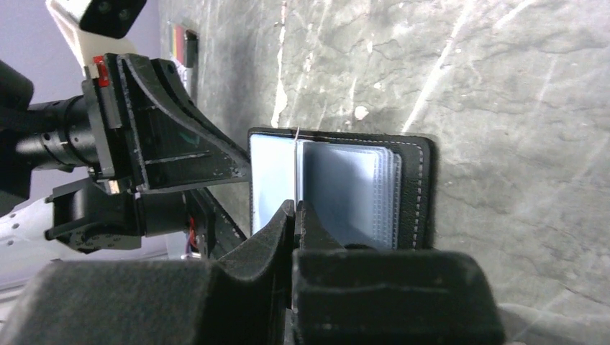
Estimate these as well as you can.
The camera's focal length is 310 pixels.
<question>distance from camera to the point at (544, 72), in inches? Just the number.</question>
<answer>3.3</answer>
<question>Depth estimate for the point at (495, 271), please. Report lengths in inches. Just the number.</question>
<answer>3.9</answer>
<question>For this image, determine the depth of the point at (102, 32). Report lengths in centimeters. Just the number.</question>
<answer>22.9</answer>
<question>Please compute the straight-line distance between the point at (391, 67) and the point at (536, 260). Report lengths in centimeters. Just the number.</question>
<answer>8.5</answer>
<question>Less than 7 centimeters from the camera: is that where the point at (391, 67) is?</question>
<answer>no</answer>
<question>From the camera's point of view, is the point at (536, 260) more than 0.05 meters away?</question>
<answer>yes</answer>
